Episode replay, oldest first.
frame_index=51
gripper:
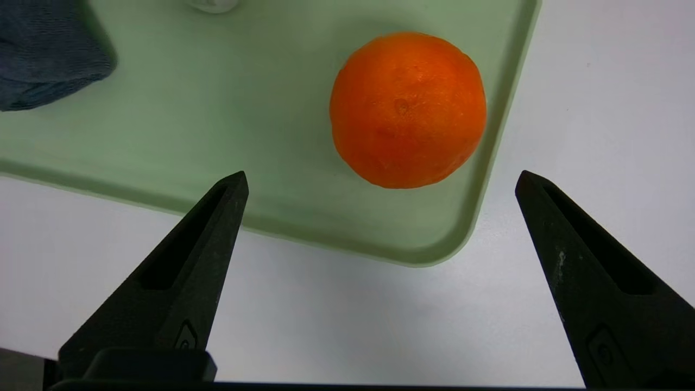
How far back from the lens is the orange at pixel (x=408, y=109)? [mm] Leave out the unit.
139
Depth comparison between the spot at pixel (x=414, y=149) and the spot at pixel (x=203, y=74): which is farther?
spot at pixel (x=203, y=74)
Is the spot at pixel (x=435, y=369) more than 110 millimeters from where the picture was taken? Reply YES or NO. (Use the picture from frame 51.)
YES
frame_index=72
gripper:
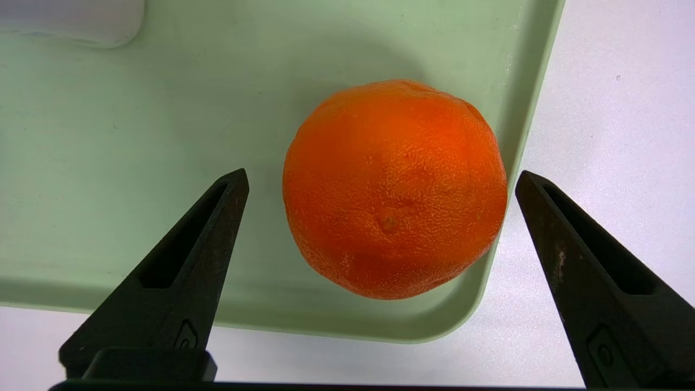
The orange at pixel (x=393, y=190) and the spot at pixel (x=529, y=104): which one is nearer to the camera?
orange at pixel (x=393, y=190)
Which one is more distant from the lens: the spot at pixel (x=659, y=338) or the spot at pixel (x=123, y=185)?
spot at pixel (x=123, y=185)
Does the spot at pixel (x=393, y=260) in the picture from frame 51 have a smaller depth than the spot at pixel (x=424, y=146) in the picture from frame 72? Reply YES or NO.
NO
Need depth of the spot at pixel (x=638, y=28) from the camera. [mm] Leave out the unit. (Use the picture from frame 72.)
146
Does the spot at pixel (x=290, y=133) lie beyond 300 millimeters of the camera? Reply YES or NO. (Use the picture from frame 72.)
NO
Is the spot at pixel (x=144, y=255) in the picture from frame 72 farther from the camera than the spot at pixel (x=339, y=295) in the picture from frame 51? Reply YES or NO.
NO
